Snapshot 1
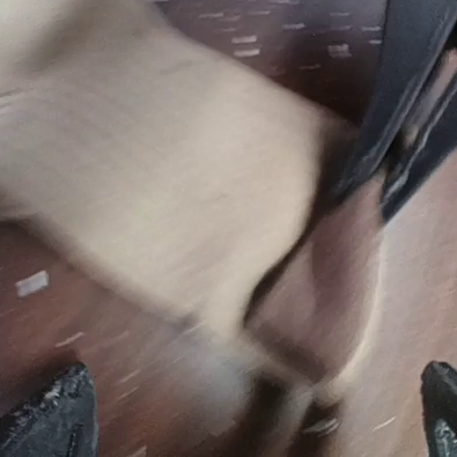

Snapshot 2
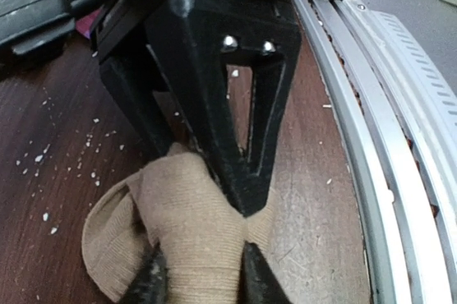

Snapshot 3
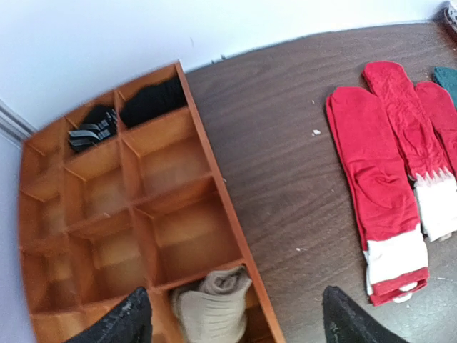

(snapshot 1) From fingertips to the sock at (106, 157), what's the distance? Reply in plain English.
The gap from the gripper tips to the sock at (106, 157) is around 3.2 inches.
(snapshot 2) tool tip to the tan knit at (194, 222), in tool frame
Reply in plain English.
The move that takes the tool tip to the tan knit at (194, 222), in its own frame, is 0.1 inches to the left, 0.8 inches up and 0.1 inches back.
